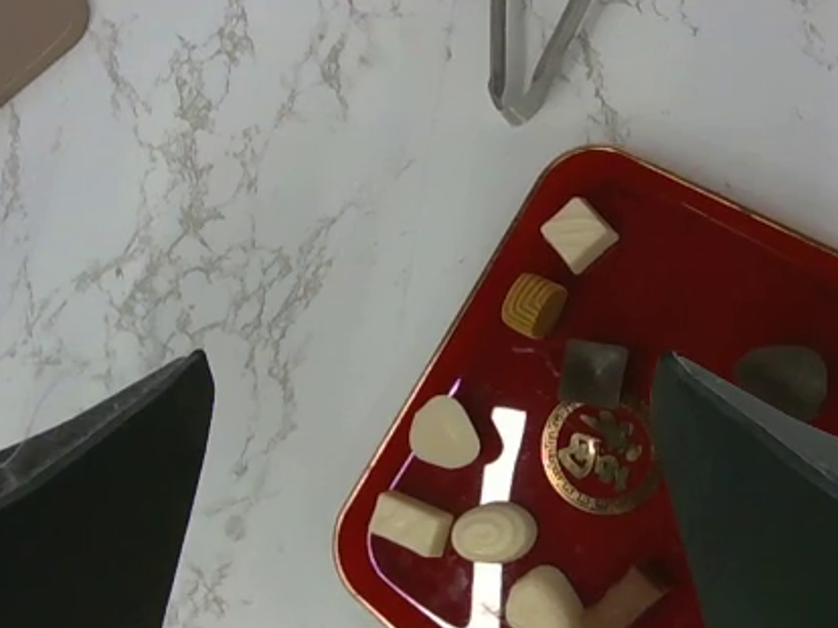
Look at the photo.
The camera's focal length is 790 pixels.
Which half of the frame is the better place to drop a tool that must not touch the cream square at 581,236, left or right? Format: JSON
=> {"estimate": "left"}
To keep the part of the tray at 717,286 in view, which half of the photo should you cover, the right or left? Format: JSON
=> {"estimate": "left"}
